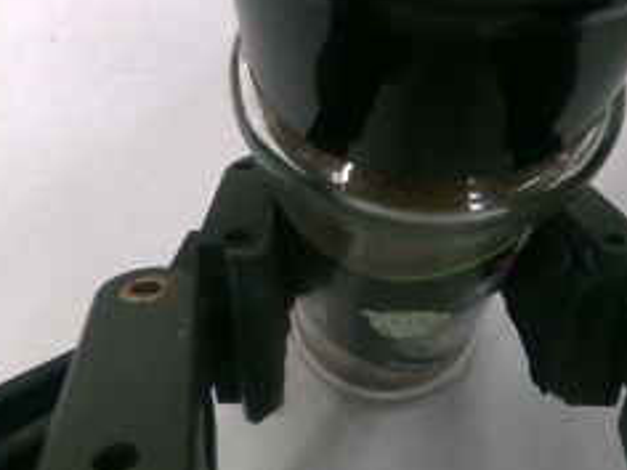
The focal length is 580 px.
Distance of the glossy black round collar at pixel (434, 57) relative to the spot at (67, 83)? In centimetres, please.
16.0
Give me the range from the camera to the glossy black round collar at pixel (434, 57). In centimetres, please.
3.3
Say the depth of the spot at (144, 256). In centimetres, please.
14.1
